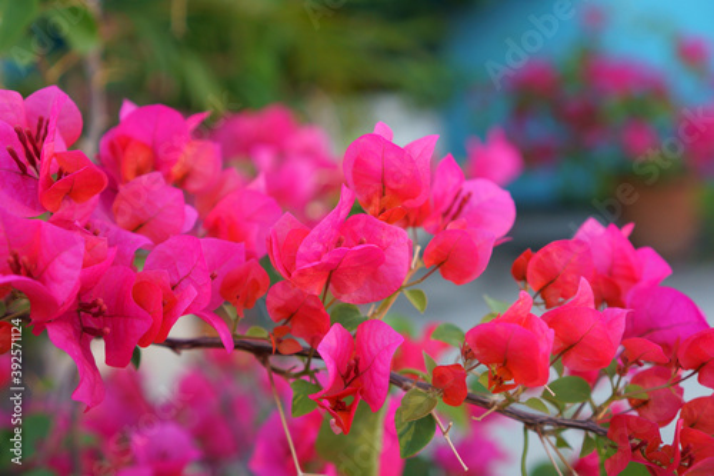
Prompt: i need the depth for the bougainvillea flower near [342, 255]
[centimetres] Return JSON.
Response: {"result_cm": 34.0}

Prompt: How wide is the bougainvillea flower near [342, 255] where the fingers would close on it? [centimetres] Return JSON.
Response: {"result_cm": 5.0}

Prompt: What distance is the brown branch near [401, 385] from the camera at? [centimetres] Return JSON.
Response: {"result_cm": 36.3}

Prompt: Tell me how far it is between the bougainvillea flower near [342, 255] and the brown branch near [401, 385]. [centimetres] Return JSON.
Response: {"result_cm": 5.8}

